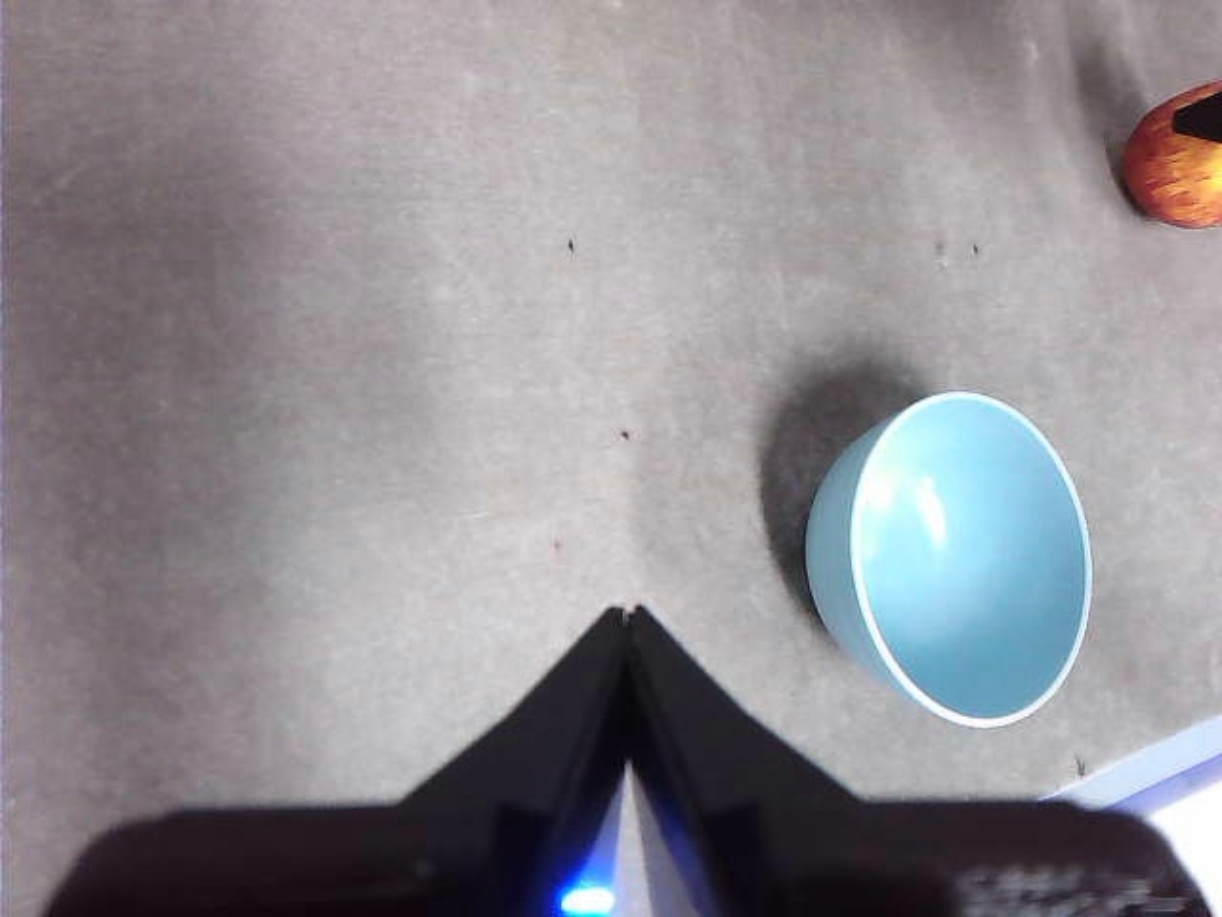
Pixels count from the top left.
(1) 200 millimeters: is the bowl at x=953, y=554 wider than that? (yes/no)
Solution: no
